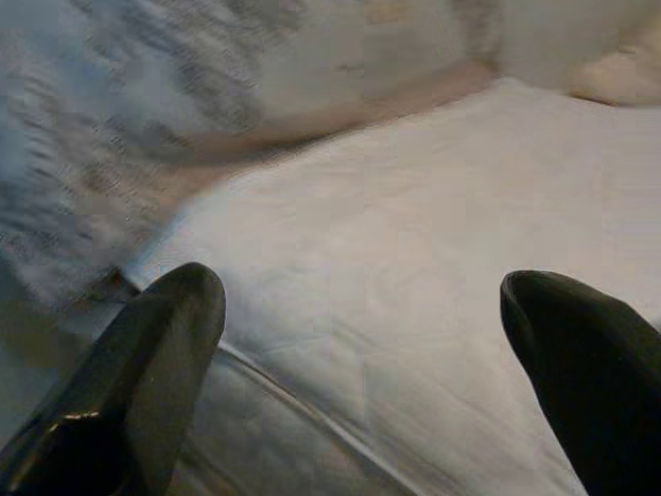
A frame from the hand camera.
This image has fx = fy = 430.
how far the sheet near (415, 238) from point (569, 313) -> Around 0.401 m.
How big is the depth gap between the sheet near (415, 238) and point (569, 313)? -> Around 0.397 m.
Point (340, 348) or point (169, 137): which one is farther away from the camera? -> Point (169, 137).
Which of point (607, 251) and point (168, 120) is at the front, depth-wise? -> Point (607, 251).
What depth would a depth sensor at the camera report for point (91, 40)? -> Around 0.452 m.
